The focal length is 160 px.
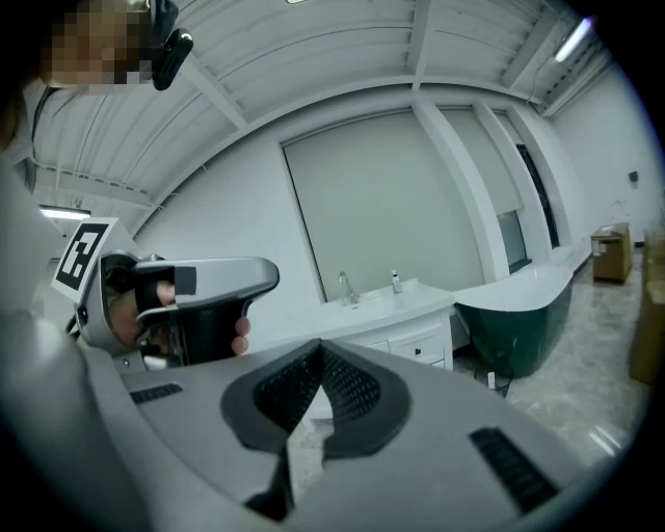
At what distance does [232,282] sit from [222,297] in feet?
0.037

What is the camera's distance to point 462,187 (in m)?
1.033

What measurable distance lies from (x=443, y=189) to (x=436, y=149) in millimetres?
441

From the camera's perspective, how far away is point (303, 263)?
1186mm

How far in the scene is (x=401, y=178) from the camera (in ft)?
3.881

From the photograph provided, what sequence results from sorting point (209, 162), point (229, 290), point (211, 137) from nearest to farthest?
point (229, 290) → point (211, 137) → point (209, 162)

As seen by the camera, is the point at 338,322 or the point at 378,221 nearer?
the point at 338,322

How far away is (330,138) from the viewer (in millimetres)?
1274

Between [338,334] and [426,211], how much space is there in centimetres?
119.6

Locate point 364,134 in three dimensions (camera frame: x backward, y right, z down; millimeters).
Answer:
(-1222, 341, -1249)

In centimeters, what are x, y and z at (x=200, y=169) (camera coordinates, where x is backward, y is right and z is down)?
(-136.2, -150.9, -112.3)

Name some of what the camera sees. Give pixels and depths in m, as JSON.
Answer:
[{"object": "drawer", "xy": [421, 347], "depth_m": 0.632}]

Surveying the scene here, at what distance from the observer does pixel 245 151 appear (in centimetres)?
125.9

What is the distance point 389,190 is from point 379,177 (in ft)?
0.485

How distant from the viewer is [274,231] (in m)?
1.217

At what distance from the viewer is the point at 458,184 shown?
42.01 inches

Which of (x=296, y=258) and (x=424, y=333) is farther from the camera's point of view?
(x=296, y=258)

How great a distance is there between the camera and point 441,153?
1.097m
